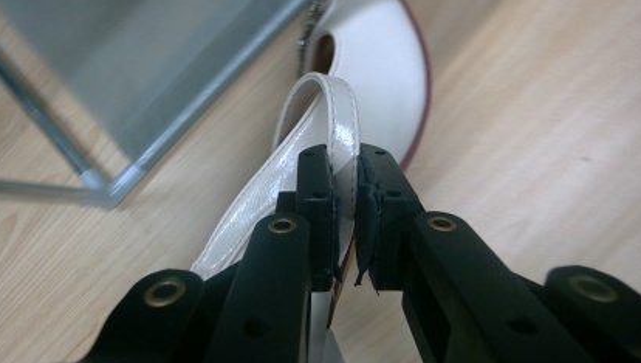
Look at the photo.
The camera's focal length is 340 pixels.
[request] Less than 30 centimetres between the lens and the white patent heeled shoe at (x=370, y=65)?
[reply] Yes.
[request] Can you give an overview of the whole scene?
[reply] A black gripper reaches in from the bottom of the view and has its two fingers around the strap of a glossy white shoe. The shoe is on a pale wood-grain surface. At the upper left is part of a grey object with a tube-like frame and a flat panel.
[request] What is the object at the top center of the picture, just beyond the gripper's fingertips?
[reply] a white shoe with a strap
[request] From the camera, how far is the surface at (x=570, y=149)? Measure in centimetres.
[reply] 19 centimetres.
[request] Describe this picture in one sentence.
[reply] A black two-fingered gripper holds the strap of a shiny white shoe above a light wood-look surface.
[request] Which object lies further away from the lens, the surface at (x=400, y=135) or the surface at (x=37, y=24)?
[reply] The surface at (x=37, y=24).
